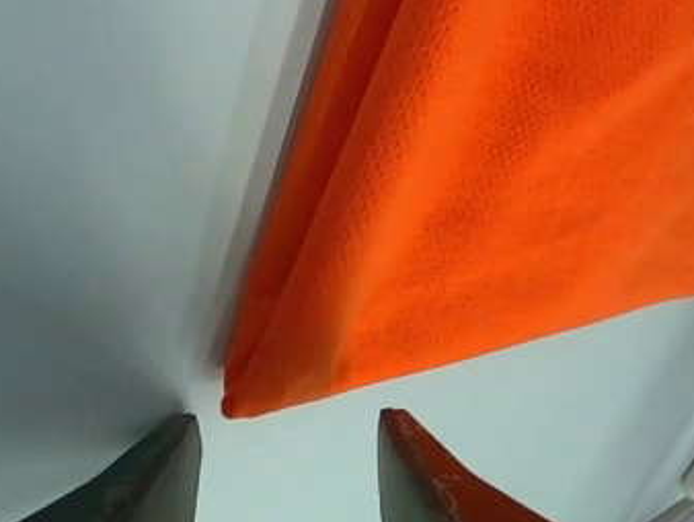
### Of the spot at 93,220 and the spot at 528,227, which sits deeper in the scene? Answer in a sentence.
Comparing the spot at 93,220 with the spot at 528,227, the object at greater depth is the spot at 528,227.

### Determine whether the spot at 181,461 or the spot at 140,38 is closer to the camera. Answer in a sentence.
Of the spot at 181,461 and the spot at 140,38, the lower depth value goes to the spot at 140,38.

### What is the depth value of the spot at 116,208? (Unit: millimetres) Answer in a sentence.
Looking through the camera, the spot at 116,208 is about 114 millimeters away.

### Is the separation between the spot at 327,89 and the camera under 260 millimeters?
Yes.

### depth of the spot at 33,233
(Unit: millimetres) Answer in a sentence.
The spot at 33,233 has a depth from the camera of 106 millimeters.

